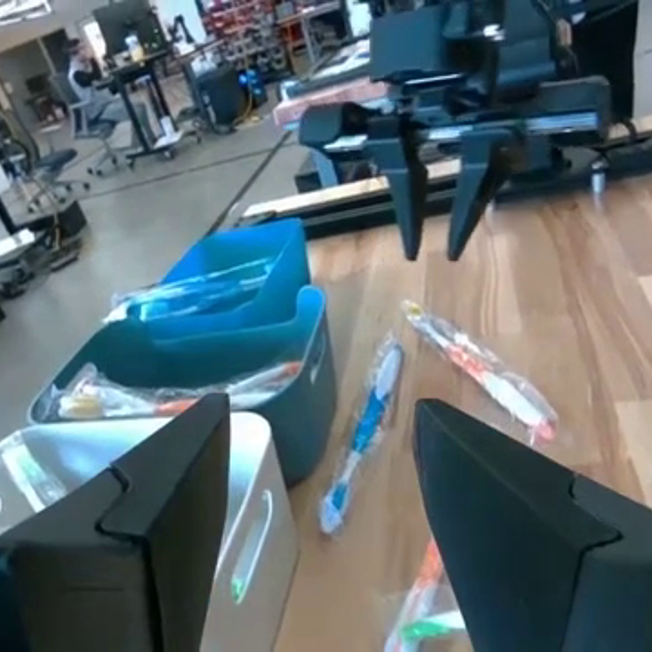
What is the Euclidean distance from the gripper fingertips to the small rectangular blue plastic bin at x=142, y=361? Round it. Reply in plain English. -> Looks like 41 cm.
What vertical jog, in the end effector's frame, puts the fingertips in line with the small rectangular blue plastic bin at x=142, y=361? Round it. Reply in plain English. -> Move the gripper 14 cm down.
